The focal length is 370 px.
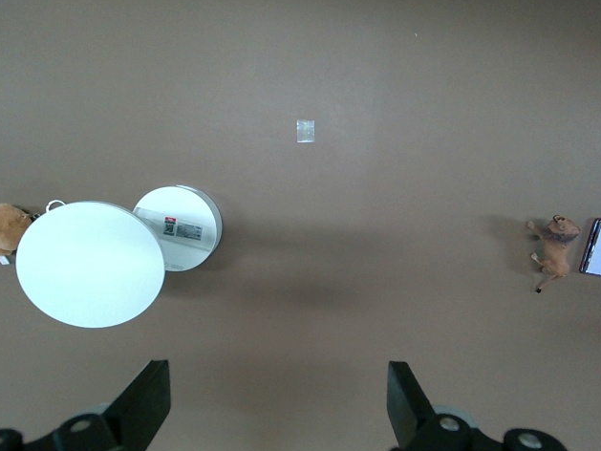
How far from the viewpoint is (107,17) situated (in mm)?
487

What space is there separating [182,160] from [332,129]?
214mm

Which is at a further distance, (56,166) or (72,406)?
(72,406)

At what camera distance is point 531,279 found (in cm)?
55.8

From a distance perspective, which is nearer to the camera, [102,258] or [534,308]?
[102,258]

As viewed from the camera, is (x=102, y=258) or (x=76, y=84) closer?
(x=102, y=258)

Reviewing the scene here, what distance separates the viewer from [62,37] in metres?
0.490

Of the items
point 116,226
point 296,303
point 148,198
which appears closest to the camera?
point 116,226

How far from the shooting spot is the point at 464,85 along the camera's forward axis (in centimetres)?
50.9

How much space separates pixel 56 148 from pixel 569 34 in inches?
28.37

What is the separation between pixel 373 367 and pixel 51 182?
549mm

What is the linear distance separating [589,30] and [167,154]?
599 mm

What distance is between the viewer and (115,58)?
19.48 inches

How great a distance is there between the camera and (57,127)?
509 mm

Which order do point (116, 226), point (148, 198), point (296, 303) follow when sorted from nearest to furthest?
point (116, 226) < point (148, 198) < point (296, 303)

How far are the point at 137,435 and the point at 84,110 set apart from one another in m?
0.507

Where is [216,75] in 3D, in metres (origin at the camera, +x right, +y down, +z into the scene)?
(-0.113, -0.202, 0.501)

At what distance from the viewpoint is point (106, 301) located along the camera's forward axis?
333 mm

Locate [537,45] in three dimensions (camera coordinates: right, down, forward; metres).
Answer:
(0.324, -0.246, 0.501)

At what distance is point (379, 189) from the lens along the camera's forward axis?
53.1 cm

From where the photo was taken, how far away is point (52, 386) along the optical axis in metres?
0.574

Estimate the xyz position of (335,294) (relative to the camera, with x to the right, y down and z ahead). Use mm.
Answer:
(53, 104, 556)

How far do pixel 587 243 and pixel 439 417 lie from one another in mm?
592
